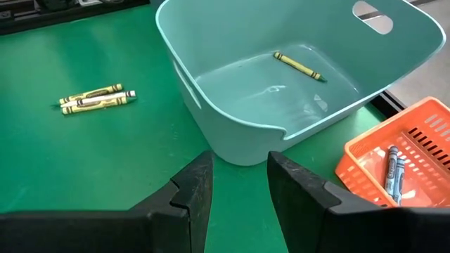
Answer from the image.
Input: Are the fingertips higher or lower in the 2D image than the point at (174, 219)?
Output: higher
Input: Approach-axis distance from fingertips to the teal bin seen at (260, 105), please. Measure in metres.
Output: 0.208 metres
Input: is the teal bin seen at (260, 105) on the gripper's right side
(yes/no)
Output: yes
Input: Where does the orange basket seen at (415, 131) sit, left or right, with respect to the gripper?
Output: right
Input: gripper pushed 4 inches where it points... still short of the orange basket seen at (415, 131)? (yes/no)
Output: yes
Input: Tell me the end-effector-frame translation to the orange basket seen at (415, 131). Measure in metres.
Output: right 0.237 metres; down 0.056 metres; forward 0.175 metres
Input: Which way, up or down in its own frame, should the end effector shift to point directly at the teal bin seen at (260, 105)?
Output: down
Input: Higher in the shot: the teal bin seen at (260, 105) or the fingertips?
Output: the teal bin seen at (260, 105)
